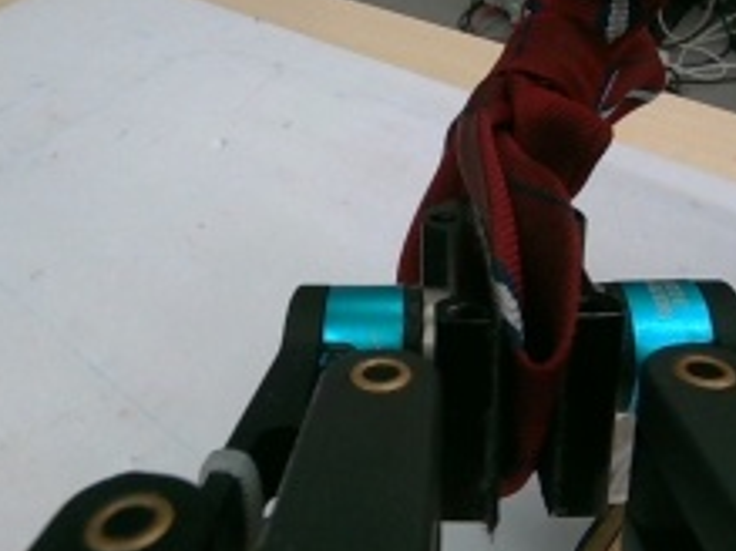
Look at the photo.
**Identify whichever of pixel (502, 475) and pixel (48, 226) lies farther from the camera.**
Pixel (48, 226) is farther.

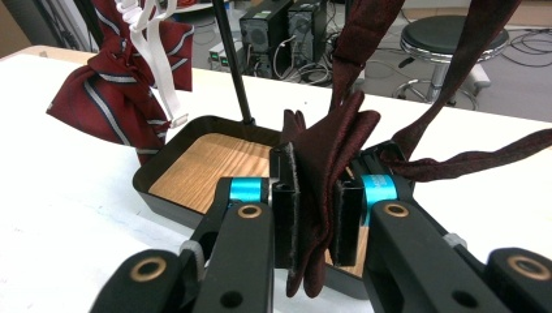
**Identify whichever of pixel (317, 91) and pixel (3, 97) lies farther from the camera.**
Pixel (3, 97) is farther.

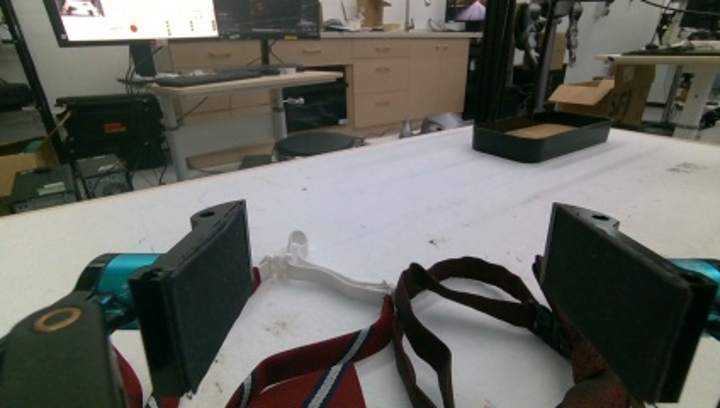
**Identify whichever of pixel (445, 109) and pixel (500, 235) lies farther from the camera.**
Pixel (445, 109) is farther.

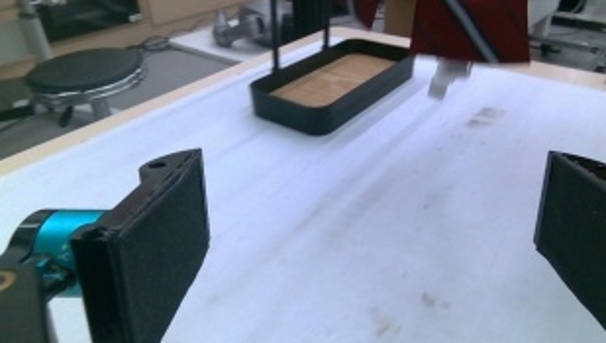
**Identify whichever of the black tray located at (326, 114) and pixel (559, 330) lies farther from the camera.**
The black tray located at (326, 114) is farther.

